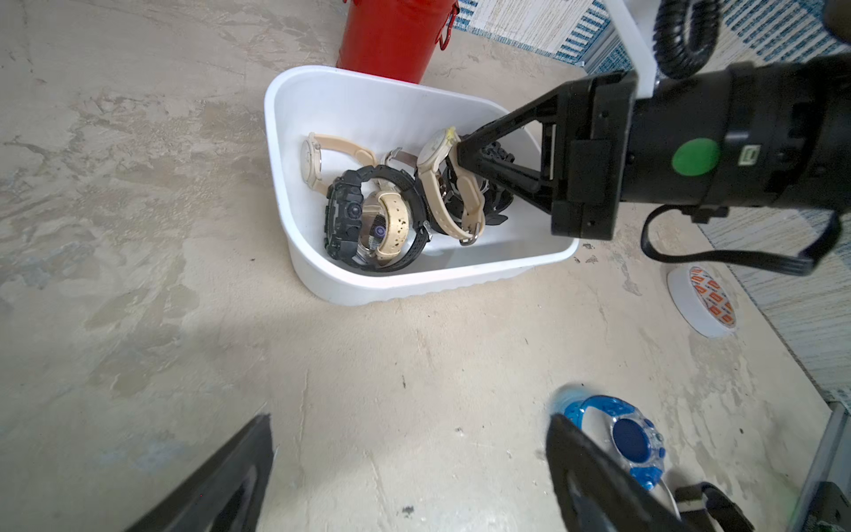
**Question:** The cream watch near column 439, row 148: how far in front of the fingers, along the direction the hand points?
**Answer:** 0.167 meters

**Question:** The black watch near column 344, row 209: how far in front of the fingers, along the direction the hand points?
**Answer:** 0.120 meters

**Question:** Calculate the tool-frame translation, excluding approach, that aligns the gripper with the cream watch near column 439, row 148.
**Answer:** Right: 0.020 meters, up: 0.056 meters

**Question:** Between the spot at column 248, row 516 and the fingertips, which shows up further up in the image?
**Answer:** The fingertips

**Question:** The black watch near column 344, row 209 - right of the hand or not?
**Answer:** Nope

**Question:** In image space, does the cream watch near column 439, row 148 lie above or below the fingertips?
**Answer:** Above

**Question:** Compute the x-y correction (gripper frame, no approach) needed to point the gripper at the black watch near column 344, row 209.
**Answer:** Left: 0.043 meters, up: 0.028 meters

